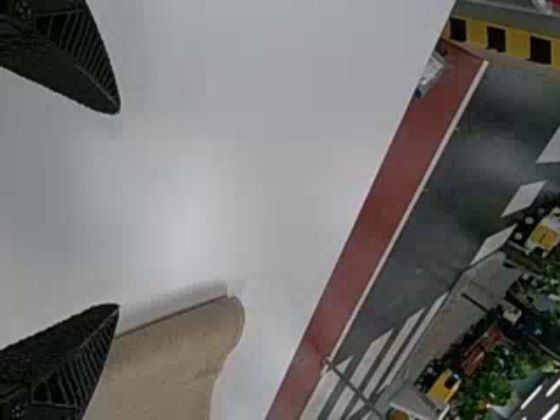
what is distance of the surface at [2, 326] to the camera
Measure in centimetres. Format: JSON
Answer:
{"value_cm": 25}
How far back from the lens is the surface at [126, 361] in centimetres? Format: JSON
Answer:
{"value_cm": 35}
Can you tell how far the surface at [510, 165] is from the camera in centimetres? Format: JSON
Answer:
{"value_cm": 453}
